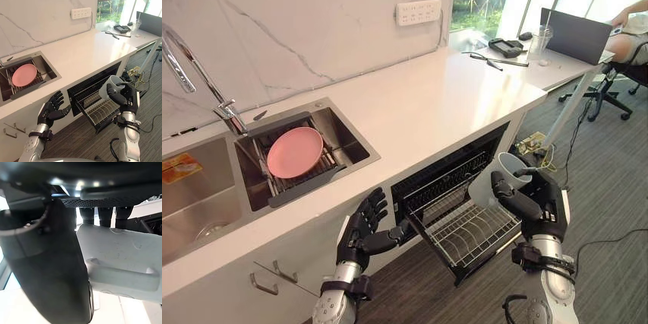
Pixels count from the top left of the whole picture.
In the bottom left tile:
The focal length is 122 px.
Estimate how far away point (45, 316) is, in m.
0.067
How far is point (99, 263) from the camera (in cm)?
9.1
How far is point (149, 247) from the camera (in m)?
0.095
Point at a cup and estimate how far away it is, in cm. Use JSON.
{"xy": [138, 265], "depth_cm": 8.9}
